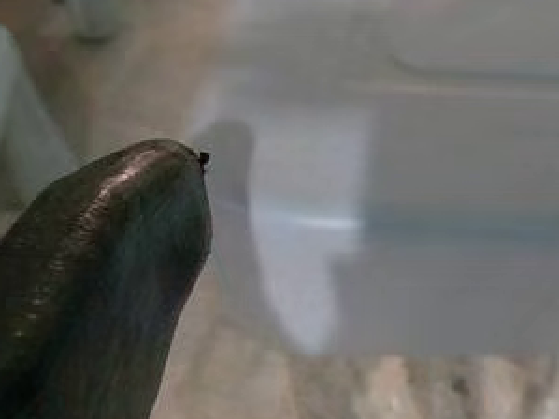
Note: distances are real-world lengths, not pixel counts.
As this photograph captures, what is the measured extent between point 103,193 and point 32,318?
0.063 ft

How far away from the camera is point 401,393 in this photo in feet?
2.73

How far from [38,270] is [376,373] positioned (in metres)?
0.80

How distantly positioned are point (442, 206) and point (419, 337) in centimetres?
2.7

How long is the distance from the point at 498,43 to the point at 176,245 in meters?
0.08

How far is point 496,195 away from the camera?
0.393ft

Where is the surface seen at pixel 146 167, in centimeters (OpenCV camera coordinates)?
(-1.6, -0.5, 9.5)

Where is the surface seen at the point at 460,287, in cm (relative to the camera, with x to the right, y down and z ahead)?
(3.0, 1.3, 12.5)

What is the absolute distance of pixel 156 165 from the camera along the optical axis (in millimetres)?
98

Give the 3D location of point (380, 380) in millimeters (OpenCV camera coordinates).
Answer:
(111, 185, 841)

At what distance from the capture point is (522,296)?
0.12 metres

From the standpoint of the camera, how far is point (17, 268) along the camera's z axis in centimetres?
7.2

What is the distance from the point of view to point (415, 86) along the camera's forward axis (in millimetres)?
135

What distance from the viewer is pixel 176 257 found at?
0.10m

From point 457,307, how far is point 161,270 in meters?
0.06

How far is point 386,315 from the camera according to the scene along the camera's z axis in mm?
133

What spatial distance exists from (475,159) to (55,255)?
7.4 cm

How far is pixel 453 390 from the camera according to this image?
825mm
